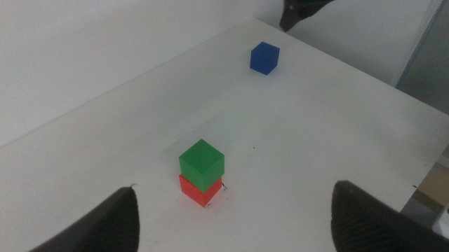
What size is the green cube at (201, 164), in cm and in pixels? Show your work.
True span ~ 6.6 cm
Opposite edges: (187, 179), (216, 150)
Span in the image = sqrt((216 - 187)**2 + (179 - 150)**2) = 41 px
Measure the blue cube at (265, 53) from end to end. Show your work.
True span ~ 6.9 cm
Opposite edges: (258, 72), (269, 44)
Span in the image = sqrt((269 - 258)**2 + (72 - 44)**2) = 30 px
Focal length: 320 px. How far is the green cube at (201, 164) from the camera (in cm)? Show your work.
Depth = focal length * true span / span in the image = 320 * 6.6 / 41 = 51.5 cm
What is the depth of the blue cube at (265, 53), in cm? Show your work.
Depth = focal length * true span / span in the image = 320 * 6.9 / 30 = 73.6 cm
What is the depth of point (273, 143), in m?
0.613
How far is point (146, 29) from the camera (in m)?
0.696
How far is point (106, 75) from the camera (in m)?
0.696
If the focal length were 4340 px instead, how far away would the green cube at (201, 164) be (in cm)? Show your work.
Depth = focal length * true span / span in the image = 4340 * 6.6 / 41 = 698.6 cm
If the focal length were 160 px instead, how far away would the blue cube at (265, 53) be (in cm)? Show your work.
Depth = focal length * true span / span in the image = 160 * 6.9 / 30 = 36.8 cm
